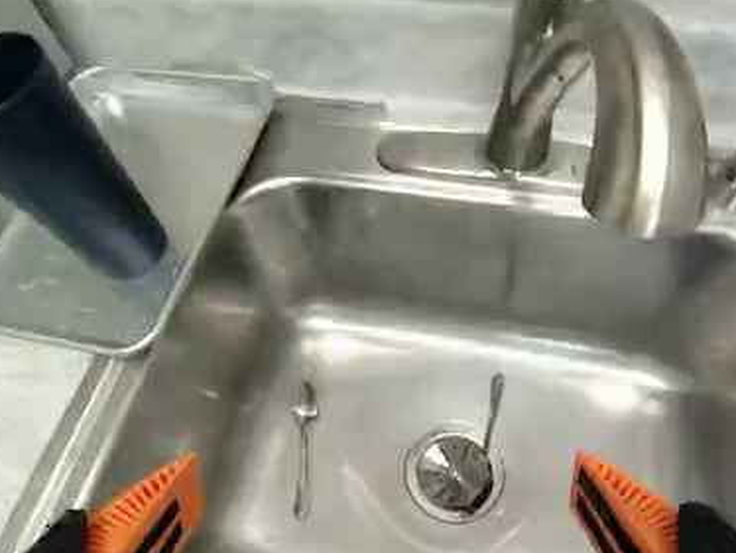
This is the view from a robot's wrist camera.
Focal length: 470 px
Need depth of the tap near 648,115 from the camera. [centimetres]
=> Approximately 20.8 centimetres.
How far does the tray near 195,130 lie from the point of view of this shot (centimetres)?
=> About 54.1 centimetres from the camera.
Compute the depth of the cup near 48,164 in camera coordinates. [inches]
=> Maybe 13.1 inches.
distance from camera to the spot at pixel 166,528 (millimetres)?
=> Looks like 146 millimetres.
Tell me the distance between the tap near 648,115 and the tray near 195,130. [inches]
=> I get 18.0 inches.
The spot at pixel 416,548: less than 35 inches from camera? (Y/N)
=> Y
